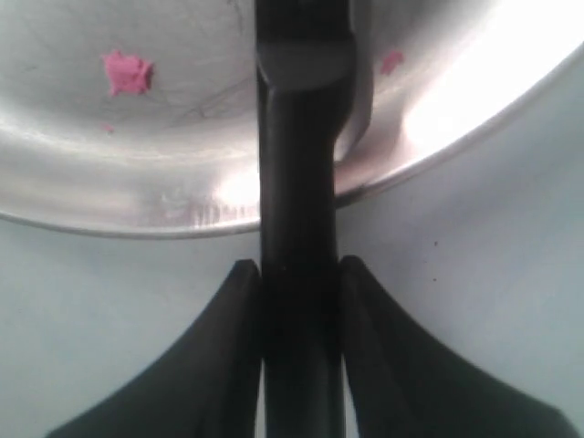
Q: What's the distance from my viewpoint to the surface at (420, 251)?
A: 14.2 centimetres or so.
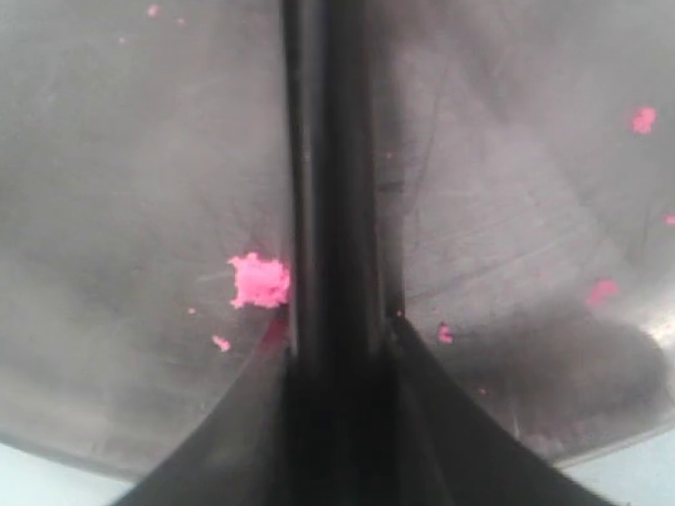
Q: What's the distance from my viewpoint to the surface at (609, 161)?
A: 11.2 centimetres or so.
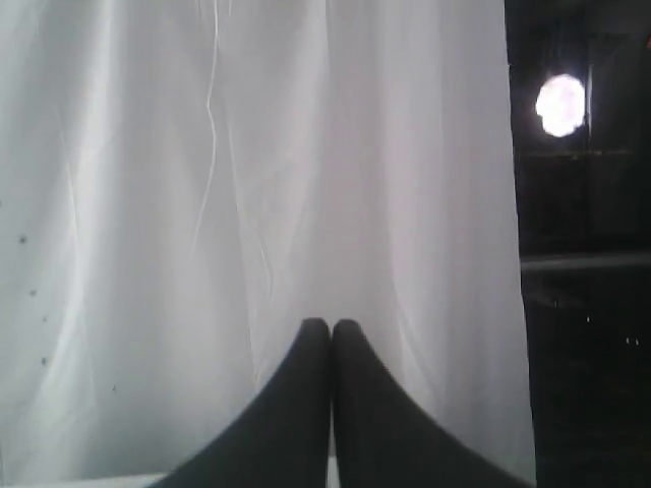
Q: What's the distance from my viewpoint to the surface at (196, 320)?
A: 81.4 centimetres or so.
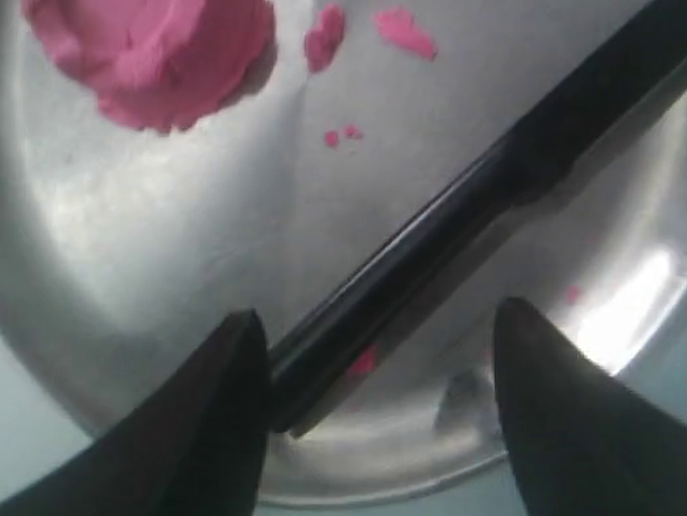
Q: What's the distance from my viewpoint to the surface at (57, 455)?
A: 23.3 centimetres or so.
